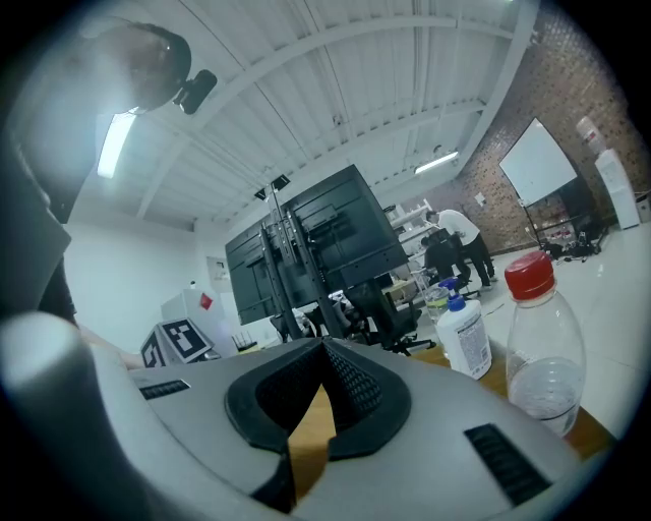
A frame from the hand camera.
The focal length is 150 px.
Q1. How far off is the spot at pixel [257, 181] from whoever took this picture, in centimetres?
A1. 259.6cm

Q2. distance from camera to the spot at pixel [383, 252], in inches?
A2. 34.5in

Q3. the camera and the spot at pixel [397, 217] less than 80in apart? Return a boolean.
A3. false

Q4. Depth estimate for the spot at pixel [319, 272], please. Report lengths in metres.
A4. 0.948m

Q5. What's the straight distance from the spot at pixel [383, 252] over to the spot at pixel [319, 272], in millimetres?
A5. 405mm

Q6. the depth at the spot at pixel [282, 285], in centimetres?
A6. 95.1cm

